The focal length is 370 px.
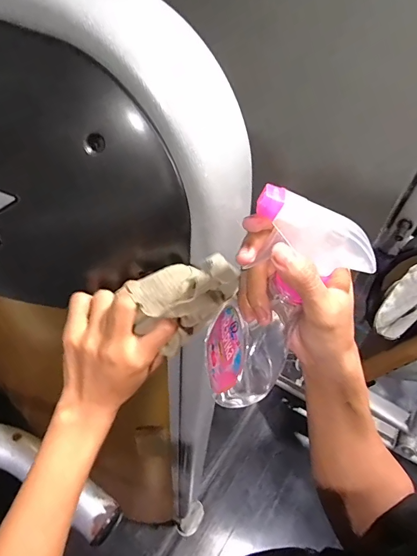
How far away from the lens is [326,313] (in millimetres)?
232

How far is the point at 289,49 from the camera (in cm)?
144.3

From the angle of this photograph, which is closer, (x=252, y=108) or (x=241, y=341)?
(x=241, y=341)

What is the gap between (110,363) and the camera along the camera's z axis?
308 mm

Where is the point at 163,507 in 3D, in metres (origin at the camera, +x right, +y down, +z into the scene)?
(-0.154, 0.787, 1.268)

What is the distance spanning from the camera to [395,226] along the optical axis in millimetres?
1937

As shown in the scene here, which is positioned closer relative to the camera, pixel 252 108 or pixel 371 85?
pixel 371 85

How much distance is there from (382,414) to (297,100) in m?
1.321

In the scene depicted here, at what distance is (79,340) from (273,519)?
1332mm

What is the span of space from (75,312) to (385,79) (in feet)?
4.802

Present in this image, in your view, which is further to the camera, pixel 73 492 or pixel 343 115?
pixel 343 115

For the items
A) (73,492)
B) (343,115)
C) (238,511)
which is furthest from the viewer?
(343,115)

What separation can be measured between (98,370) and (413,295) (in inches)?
30.57

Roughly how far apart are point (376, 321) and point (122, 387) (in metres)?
0.762

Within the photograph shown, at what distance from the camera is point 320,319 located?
0.769 ft

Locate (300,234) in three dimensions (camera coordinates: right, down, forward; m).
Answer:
(0.058, -0.027, 0.231)

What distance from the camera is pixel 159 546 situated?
1216mm

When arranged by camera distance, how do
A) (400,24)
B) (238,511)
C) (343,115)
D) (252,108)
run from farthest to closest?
(252,108)
(343,115)
(238,511)
(400,24)

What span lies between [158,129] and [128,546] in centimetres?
135.9

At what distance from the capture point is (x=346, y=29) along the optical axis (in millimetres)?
1282

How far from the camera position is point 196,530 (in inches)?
49.73

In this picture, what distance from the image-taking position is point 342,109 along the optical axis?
1517 millimetres

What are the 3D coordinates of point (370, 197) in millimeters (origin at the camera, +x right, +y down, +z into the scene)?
(808, -400, 1841)
